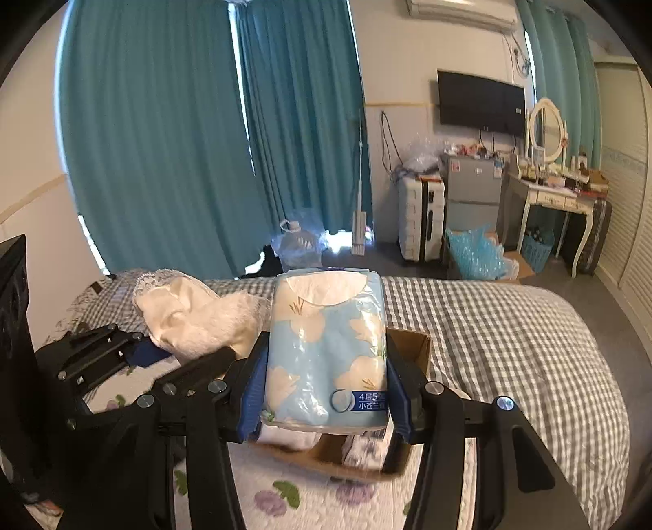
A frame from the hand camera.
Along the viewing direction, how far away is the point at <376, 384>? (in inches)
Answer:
3.6in
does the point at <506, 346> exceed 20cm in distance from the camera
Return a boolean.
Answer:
True
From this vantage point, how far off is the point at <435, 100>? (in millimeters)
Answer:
1383mm
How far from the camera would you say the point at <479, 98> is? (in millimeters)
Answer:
1209mm
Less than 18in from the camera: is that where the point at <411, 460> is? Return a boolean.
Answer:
True
